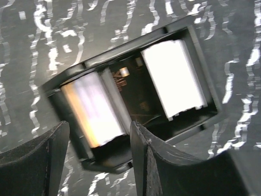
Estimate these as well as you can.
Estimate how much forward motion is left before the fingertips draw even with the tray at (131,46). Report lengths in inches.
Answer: 3 in
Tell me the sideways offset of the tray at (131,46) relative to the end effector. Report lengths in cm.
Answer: 3 cm to the right
